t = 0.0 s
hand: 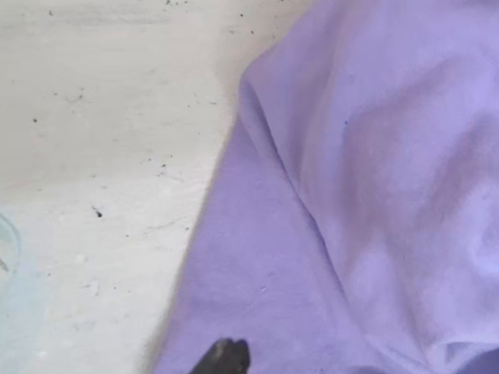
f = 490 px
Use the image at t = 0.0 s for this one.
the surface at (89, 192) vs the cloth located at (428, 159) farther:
the surface at (89, 192)
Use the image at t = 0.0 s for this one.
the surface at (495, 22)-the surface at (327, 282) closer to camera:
the surface at (495, 22)
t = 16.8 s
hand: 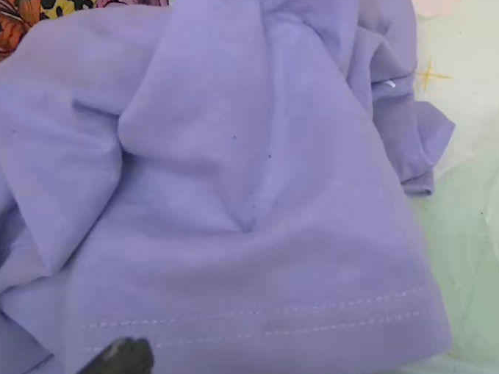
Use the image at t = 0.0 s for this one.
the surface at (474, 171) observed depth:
15.4cm
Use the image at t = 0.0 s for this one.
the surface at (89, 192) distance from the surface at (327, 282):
9.3cm
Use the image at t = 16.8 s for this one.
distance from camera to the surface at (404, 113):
24.1cm
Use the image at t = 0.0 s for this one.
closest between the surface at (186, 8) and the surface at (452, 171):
the surface at (452, 171)
